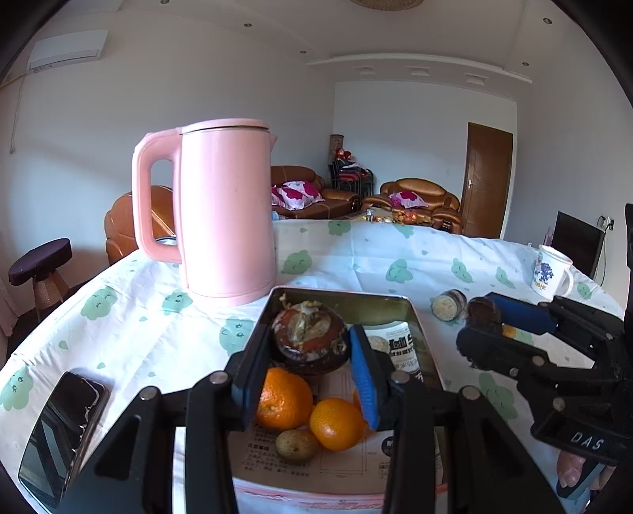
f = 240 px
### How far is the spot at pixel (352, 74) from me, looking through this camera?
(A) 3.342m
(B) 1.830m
(A) 3.342m

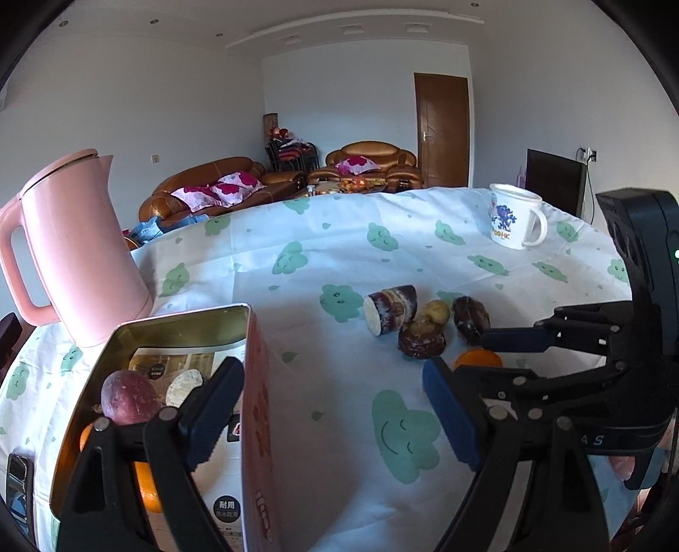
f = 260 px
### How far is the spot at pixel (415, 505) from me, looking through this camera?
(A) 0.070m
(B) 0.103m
(B) 0.103m

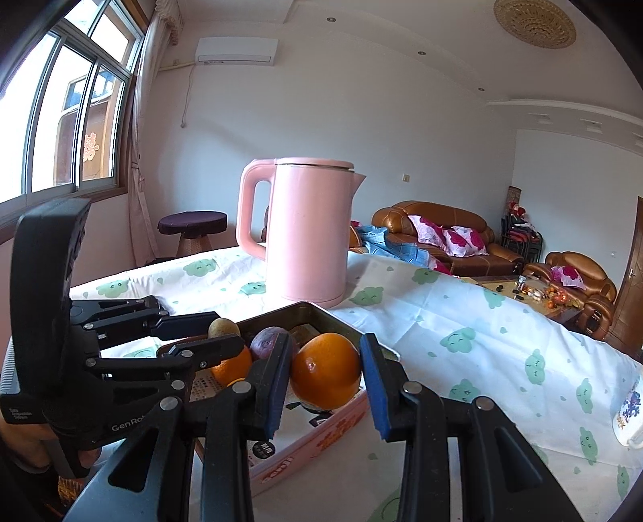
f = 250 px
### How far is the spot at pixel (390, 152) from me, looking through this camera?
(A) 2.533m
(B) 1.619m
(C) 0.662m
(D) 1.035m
(A) 2.533m

